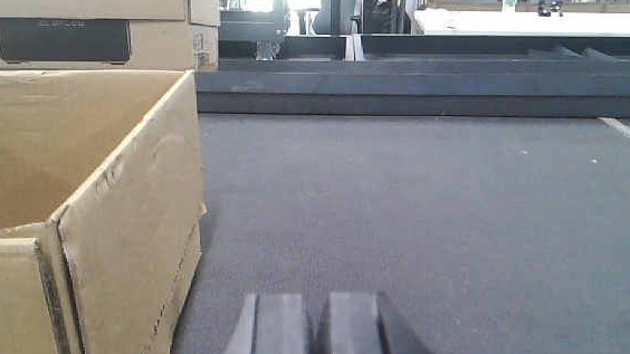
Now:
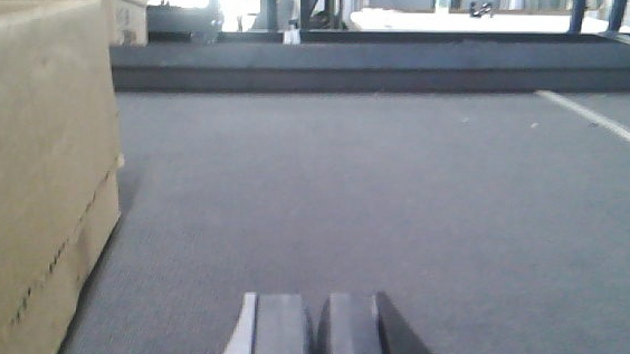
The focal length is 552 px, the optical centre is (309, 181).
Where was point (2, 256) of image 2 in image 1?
[126, 335]
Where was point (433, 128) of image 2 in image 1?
[492, 162]
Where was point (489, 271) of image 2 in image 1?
[538, 332]
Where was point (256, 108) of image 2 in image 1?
[320, 135]
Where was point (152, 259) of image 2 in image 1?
[230, 302]
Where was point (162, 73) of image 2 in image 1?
[233, 97]
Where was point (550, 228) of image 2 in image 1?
[600, 286]
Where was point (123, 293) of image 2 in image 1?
[207, 336]
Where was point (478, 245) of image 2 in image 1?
[529, 302]
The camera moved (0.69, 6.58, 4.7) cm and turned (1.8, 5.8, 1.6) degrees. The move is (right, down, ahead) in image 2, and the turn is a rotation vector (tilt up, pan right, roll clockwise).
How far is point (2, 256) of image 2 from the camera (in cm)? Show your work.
Match in image 1: (126, 335)
Lens distortion: small
Corrected for the turn = (126, 335) rotated by (-1.8, -5.8, -1.6) degrees = (64, 367)
Parallax in y = 367 - 256 = 111 px
Pixels from centre = 367 - 181 = 186 px
Depth = (focal length * move down - pixels from centre * move ahead) / parallax = (552 * 6.58 - 186 * 4.7) / 111 = (3632.16 - 874.2) / 111 = 2757.96 / 111 = 24.8 cm
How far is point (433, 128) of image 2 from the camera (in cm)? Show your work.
Match in image 1: (492, 162)
Lens distortion: small
Corrected for the turn = (492, 162) rotated by (-1.8, -5.8, -1.6) degrees = (431, 175)
Parallax in y = 175 - 128 = 47 px
Pixels from centre = 175 - 181 = -6 px
Depth = (focal length * move down - pixels from centre * move ahead) / parallax = (552 * 6.58 - (-6) * 4.7) / 47 = (3632.16 - (-28.2)) / 47 = 3660.36 / 47 = 77.9 cm
